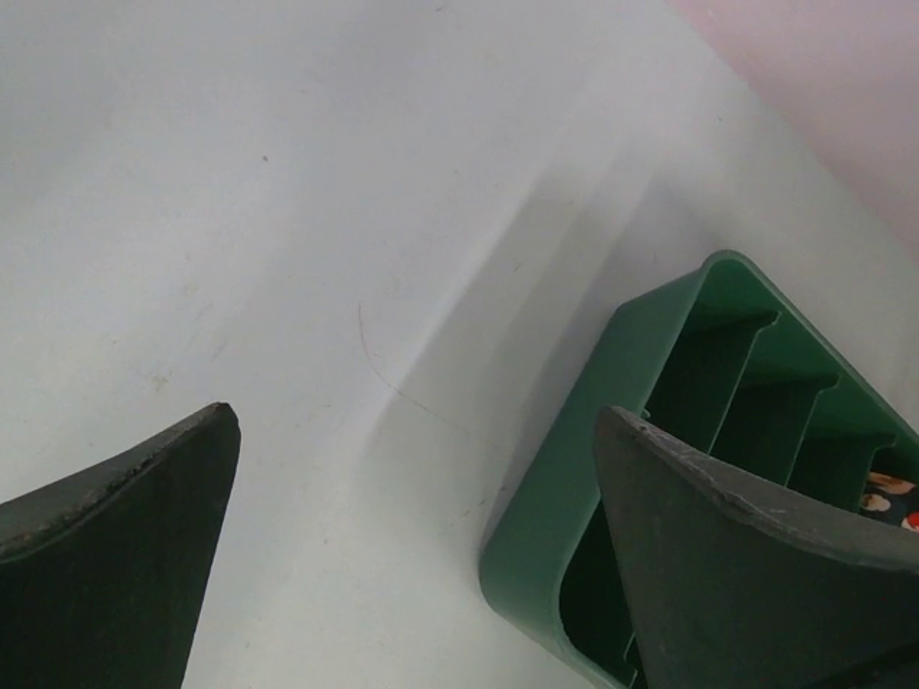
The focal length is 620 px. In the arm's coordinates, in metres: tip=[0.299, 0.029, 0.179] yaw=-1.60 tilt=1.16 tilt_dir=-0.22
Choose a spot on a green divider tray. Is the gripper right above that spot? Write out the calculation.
Green divider tray: at (708, 359)
Spot straight below the gripper: (271, 456)
Offset right in the image ≈ 0.246 m
Offset up in the image ≈ 0.059 m
Image right, in the arm's axes = (cos(yaw), sin(yaw)) = (cos(-1.60), sin(-1.60)) = (-0.029, -1.000)
Image up, in the arm's axes = (-sin(yaw), cos(yaw)) = (1.000, -0.029)
Move = offset right · image right + offset up · image up = 0.246 · (-0.029, -1.000) + 0.059 · (1.000, -0.029) = (0.052, -0.248) m
Goal = tip + move = (0.299, 0.029) + (0.052, -0.248) = (0.351, -0.219) m
Length of the move = √(0.052² + (-0.248)²) = 0.253 m
Lined up (within 0.02 m)? 0.253 ≥ 0.02, so no
